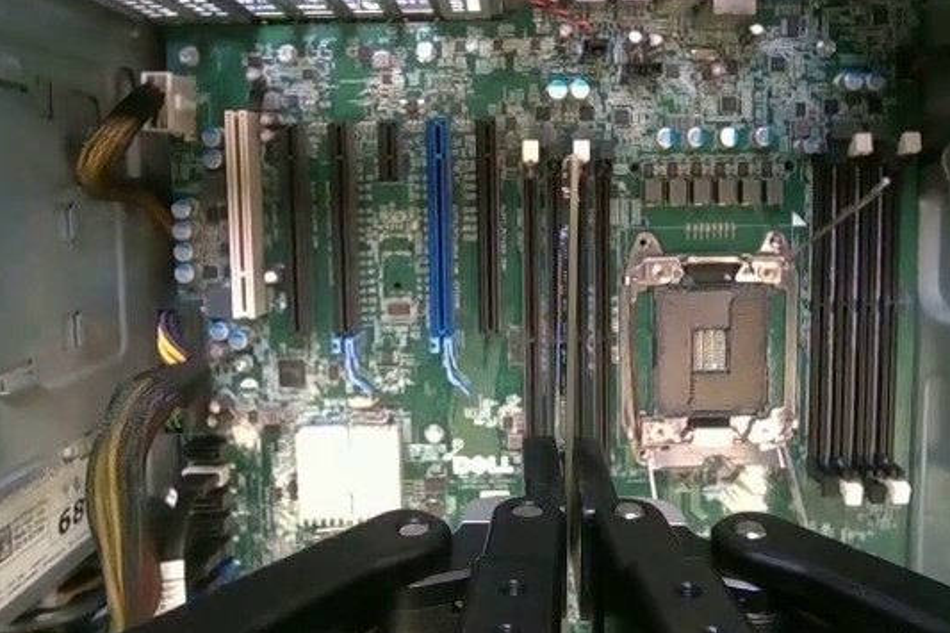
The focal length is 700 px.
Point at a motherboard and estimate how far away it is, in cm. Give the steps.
Location: (626, 225)
Edge pixels: (175, 267), (913, 259)
Size in pixels = √((913 − 175)² + (267 − 259)²) = 738 px
Physical size ≈ 31.7 cm
Depth = focal length × physical size ÷ size in pixels = 700 × 31.7 ÷ 738 = 30.1 cm
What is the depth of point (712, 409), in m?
0.305
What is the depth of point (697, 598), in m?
0.082
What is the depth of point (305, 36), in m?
0.297
